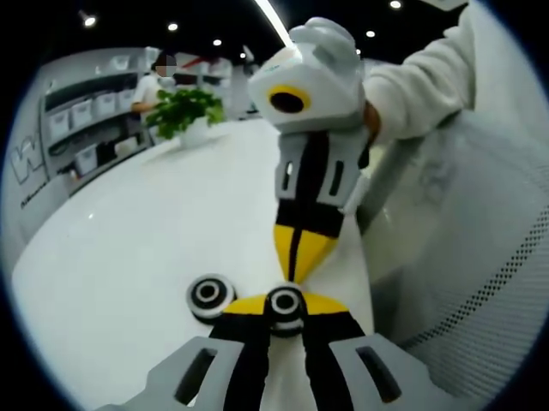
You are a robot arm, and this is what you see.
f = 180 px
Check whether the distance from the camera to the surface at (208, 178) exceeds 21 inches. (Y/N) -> N
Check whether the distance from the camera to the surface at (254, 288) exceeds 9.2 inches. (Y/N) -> N
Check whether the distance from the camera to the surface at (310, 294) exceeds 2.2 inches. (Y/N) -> Y
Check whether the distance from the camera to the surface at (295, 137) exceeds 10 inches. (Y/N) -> N
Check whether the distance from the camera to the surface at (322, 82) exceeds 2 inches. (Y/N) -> Y
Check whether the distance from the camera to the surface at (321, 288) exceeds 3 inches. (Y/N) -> Y
